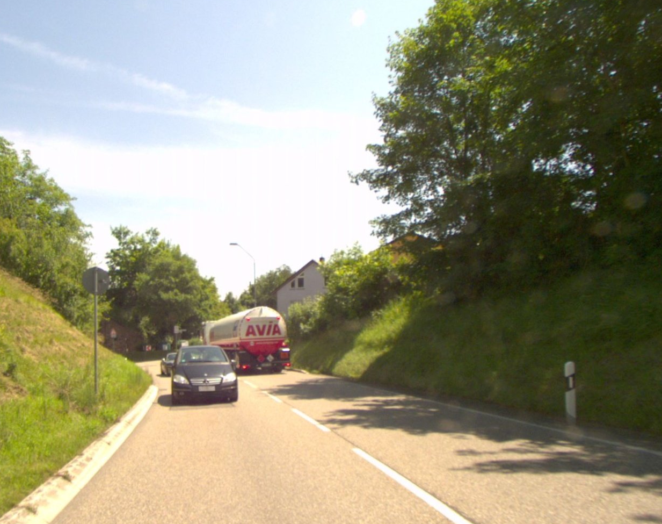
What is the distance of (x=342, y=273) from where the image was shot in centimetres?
2656

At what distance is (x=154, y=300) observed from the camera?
165 feet

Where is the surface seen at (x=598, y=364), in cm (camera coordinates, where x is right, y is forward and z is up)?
(509, 1080, -212)

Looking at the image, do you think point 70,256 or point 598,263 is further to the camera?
point 70,256

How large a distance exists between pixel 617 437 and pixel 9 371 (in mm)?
10631

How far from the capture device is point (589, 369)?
1088 cm

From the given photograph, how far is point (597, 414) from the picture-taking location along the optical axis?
9478mm

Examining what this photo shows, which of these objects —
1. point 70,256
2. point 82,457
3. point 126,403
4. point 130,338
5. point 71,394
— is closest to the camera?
point 82,457

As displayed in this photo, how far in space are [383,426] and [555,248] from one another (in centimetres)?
936

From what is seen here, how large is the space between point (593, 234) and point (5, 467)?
15.4 metres

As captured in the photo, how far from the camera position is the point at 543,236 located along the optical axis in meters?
15.9

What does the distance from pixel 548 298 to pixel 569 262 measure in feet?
4.59

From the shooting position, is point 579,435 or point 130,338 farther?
point 130,338

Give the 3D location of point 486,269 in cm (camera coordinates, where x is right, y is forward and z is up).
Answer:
(500, 1851, -43)

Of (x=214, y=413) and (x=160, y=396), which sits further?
(x=160, y=396)

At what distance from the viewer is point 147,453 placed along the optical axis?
6.72m

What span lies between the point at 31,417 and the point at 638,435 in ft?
31.8

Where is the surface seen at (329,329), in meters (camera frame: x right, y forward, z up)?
(-0.37, 29.31, -4.03)

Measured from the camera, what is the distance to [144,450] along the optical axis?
6.99 metres

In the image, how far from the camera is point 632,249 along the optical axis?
47.4ft

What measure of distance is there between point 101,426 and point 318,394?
27.6 feet

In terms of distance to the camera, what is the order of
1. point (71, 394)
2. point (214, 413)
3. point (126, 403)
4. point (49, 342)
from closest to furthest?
1. point (71, 394)
2. point (126, 403)
3. point (214, 413)
4. point (49, 342)

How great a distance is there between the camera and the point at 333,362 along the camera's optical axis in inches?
957
